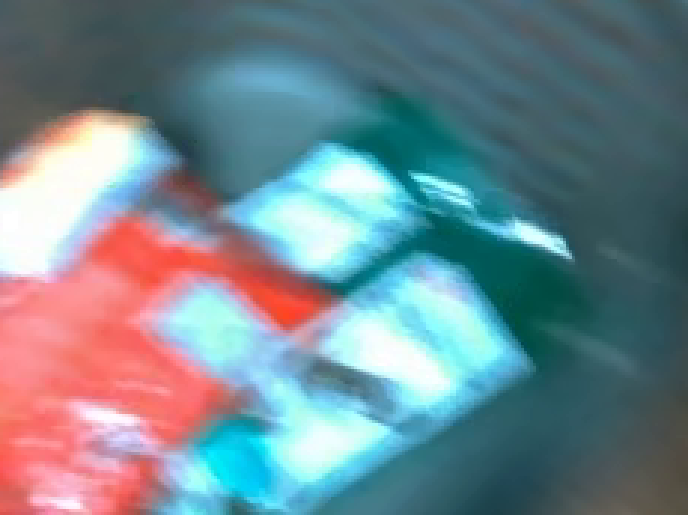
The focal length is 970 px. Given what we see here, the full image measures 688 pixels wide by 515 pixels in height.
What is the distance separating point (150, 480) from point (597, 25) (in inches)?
12.43

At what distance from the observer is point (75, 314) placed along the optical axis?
42.1 cm

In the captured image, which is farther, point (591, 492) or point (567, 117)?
point (567, 117)

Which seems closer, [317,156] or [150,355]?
[150,355]

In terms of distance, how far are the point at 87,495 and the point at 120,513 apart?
1.5 cm

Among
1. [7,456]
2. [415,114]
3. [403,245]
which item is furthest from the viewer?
[415,114]

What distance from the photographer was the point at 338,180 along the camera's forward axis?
1.507 ft

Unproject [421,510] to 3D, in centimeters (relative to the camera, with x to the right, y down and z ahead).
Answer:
(3.4, 11.1, 41.7)

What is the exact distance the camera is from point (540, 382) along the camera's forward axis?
17.10 inches

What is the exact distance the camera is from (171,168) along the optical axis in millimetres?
459

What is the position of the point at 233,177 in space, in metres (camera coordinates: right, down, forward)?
(-0.048, -0.036, 0.469)

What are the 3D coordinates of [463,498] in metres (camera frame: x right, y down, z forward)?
(0.053, 0.108, 0.424)

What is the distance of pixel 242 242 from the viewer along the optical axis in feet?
1.458

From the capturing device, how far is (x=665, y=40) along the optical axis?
52.0 centimetres

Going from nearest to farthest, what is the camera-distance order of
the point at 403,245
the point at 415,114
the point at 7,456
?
1. the point at 7,456
2. the point at 403,245
3. the point at 415,114

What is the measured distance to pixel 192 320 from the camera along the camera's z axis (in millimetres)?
422

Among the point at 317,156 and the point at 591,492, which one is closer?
the point at 591,492

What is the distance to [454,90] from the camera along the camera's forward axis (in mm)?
477

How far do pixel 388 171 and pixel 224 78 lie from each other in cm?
9.4

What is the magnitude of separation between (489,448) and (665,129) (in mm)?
203

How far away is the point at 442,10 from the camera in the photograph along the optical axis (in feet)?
1.574

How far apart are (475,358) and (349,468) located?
7.2cm
